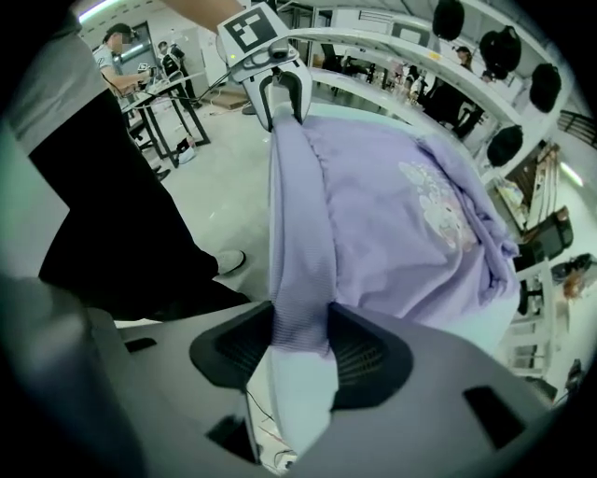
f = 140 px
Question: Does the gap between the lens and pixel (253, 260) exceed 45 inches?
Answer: no

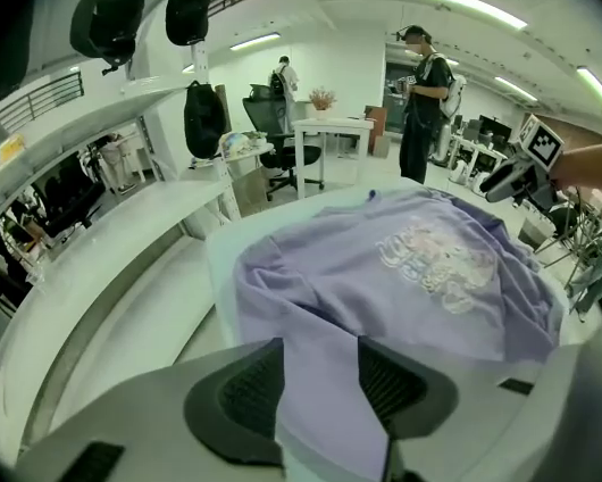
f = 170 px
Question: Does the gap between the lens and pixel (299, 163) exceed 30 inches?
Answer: yes

